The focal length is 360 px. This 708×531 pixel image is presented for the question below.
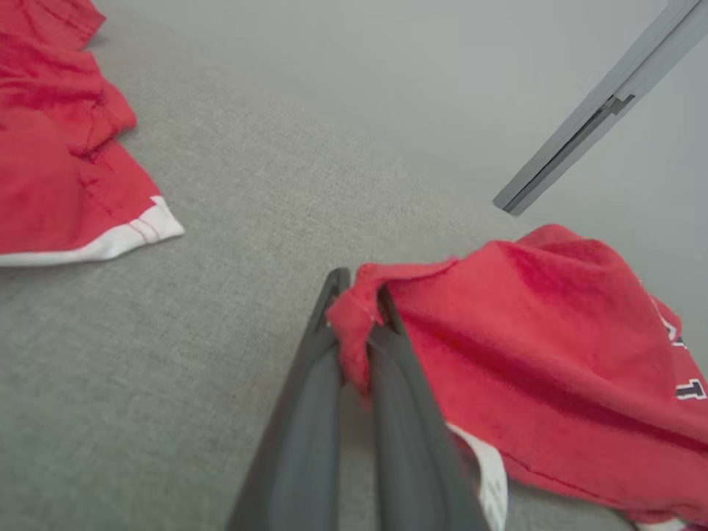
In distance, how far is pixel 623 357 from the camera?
0.544 ft

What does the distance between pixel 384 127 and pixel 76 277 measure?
0.57 metres

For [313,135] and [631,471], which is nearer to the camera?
[631,471]

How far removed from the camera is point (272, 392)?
0.14 meters

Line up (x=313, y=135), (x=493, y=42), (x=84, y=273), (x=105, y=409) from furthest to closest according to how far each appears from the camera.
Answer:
(x=493, y=42) > (x=313, y=135) > (x=84, y=273) > (x=105, y=409)

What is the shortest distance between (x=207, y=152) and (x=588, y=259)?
21.3cm

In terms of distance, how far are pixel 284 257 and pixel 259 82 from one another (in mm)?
213

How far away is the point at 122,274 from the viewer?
14.6 cm

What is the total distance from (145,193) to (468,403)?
0.562 feet

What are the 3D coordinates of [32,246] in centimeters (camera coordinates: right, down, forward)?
(-10.9, -0.6, 12.3)

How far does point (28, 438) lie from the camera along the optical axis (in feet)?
0.35

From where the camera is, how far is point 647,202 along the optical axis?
609 mm

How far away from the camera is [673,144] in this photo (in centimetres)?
54.3

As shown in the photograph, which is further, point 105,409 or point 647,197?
point 647,197

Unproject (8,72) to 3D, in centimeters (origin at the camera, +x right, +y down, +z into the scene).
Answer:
(-16.4, -9.1, 16.6)

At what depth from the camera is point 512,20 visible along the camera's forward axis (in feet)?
1.61

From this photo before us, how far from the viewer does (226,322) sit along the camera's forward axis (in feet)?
0.50

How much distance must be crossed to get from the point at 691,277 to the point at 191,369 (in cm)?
89.2

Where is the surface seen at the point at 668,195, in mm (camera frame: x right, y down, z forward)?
(536, -119, 592)

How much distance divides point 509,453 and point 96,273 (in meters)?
0.18

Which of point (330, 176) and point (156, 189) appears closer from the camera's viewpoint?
point (156, 189)

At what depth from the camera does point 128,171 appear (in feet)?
0.58

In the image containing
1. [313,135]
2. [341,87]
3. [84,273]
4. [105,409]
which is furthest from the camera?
[341,87]
